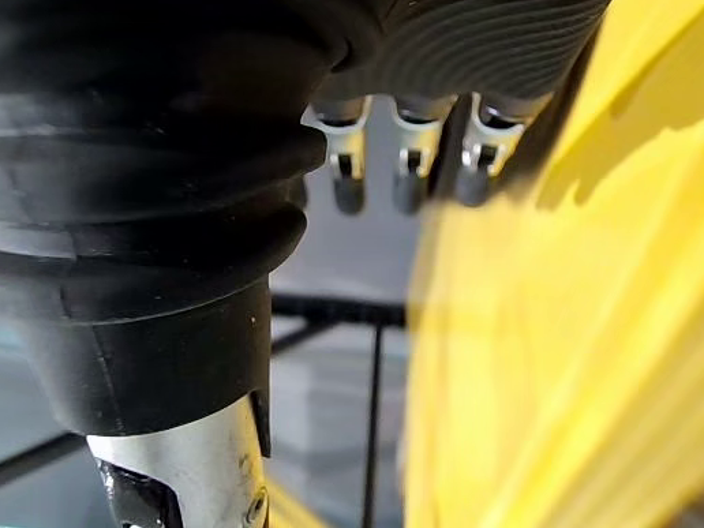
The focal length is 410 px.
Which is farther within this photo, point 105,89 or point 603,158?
point 603,158

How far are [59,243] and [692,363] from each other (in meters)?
0.172

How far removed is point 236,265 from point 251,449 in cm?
4.7

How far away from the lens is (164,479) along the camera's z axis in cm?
8.1

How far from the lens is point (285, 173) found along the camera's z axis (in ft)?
0.206

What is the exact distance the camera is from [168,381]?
0.073m

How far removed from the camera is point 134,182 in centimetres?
5.1

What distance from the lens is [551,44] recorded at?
0.268 feet

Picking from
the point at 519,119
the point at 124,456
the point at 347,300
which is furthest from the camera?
the point at 347,300

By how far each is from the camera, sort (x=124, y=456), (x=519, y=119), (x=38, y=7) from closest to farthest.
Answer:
(x=38, y=7), (x=124, y=456), (x=519, y=119)

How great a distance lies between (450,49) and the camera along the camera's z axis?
0.076 metres

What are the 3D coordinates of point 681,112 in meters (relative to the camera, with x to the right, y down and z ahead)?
(0.097, -0.045, 0.117)

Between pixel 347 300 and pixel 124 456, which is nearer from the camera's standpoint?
pixel 124 456

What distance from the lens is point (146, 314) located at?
6.1 centimetres

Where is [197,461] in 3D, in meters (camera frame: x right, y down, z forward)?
(-0.030, 0.039, 0.082)

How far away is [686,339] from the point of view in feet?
0.420

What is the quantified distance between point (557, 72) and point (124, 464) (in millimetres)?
123

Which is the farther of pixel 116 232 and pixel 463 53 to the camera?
pixel 463 53

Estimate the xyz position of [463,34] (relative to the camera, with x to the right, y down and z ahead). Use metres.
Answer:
(0.020, -0.040, 0.072)

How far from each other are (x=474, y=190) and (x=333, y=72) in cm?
10.4

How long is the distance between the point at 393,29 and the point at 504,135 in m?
0.079

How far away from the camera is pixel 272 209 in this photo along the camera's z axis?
7.1 centimetres

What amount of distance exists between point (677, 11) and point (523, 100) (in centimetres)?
5.9
